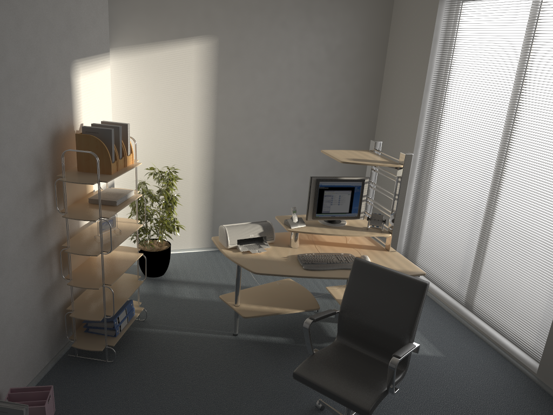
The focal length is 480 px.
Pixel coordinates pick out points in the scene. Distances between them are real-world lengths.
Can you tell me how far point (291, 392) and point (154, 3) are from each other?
11.9 feet

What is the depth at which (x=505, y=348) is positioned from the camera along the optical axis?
3988 mm

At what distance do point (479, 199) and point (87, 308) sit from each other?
3378mm

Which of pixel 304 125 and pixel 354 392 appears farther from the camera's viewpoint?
pixel 304 125

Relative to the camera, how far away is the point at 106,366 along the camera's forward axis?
11.4 ft

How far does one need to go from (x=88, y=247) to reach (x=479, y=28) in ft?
12.1

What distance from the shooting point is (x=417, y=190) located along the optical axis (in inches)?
201

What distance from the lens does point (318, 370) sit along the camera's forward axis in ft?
9.02

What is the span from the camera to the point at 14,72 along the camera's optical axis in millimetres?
2712

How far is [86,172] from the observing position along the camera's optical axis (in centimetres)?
326

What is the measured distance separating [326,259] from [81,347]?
1.90 meters

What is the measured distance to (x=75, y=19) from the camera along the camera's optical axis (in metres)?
3.26

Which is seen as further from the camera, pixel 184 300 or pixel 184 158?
pixel 184 158

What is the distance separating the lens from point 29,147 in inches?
115

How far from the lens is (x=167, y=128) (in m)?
4.92

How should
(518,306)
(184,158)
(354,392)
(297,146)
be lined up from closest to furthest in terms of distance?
1. (354,392)
2. (518,306)
3. (184,158)
4. (297,146)

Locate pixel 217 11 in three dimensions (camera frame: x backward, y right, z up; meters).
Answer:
(-4.71, -0.58, 1.93)

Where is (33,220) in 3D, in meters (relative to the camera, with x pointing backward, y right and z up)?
(-3.05, -1.55, -0.08)

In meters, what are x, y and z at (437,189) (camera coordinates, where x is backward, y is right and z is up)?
(-4.81, 1.61, 0.18)

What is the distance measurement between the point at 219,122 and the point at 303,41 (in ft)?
4.05

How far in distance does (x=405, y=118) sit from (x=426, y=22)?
964mm

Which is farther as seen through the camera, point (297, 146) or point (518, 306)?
point (297, 146)

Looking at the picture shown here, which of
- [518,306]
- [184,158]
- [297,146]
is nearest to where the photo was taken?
[518,306]
